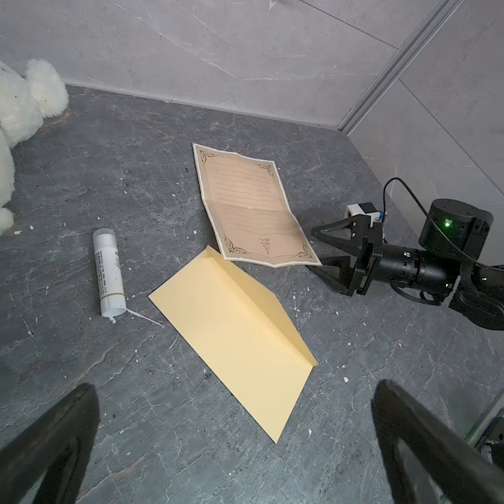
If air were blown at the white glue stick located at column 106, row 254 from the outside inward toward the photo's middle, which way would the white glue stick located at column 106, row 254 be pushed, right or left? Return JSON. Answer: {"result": "right"}
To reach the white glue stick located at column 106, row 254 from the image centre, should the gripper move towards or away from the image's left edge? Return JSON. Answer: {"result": "towards"}
